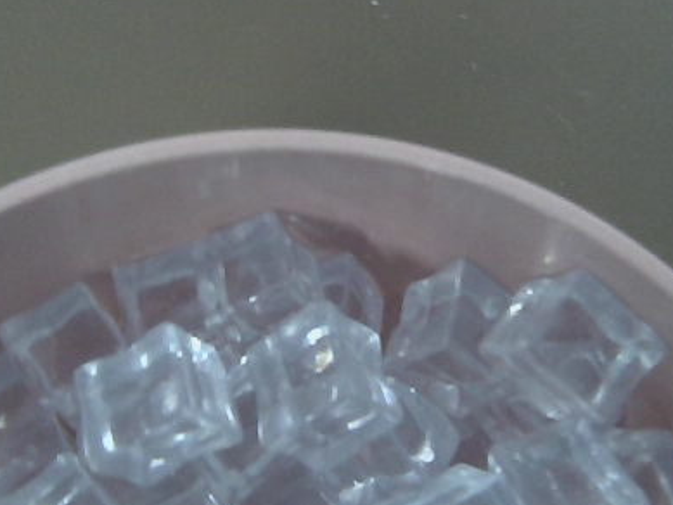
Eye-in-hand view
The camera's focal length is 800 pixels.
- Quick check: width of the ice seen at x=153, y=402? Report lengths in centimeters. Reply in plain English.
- Roughly 3.2 centimetres.
